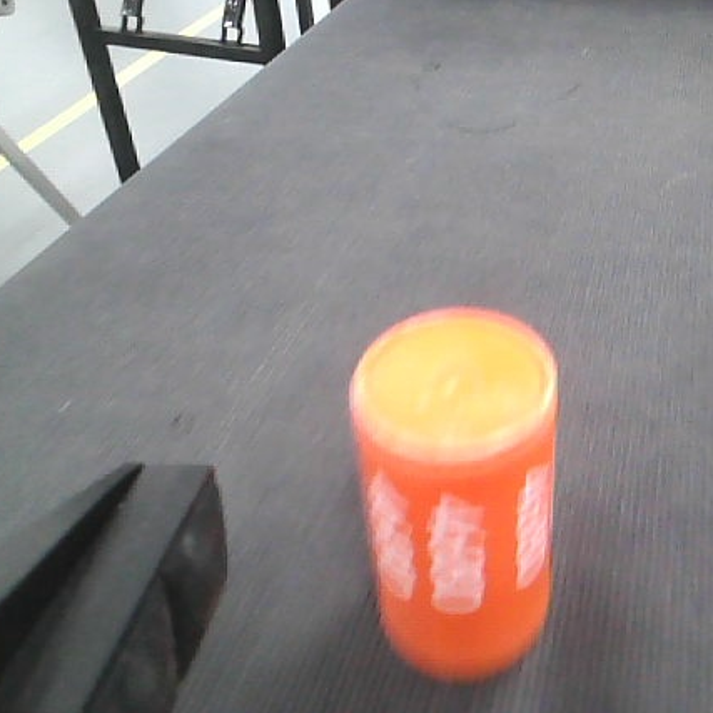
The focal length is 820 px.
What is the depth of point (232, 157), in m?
0.423
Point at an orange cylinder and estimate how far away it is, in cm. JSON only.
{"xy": [455, 388], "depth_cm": 16.9}
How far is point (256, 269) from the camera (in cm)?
34.3
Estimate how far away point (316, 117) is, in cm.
46.0
